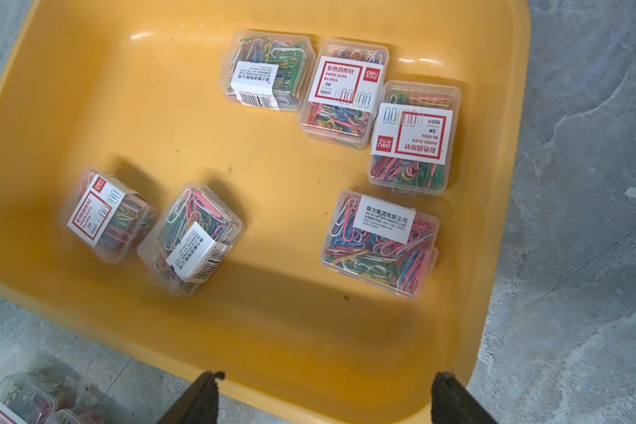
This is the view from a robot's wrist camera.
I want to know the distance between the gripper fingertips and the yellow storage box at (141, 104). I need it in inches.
11.5
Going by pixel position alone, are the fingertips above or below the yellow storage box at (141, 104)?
below
